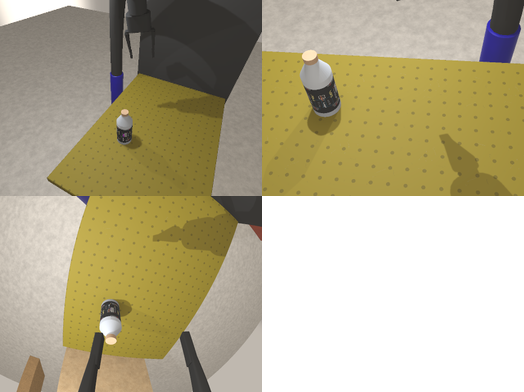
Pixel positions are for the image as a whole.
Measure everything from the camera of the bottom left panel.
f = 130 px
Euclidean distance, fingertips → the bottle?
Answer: Approximately 0.248 m
